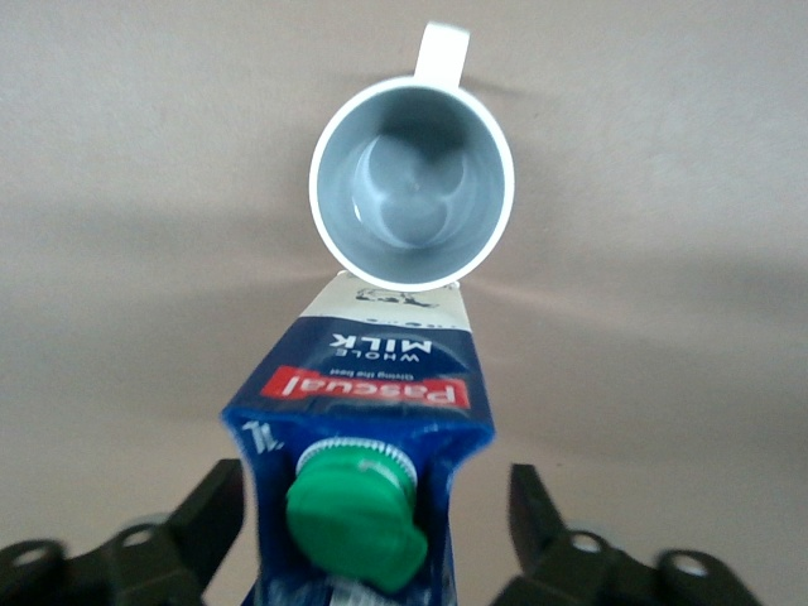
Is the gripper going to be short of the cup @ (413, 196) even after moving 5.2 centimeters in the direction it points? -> Yes.
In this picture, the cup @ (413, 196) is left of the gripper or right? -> Right.
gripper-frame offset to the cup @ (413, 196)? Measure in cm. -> Right: 1.3 centimeters / up: 11.5 centimeters / forward: 12.0 centimeters.
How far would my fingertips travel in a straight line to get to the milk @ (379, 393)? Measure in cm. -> 5.5 centimeters.
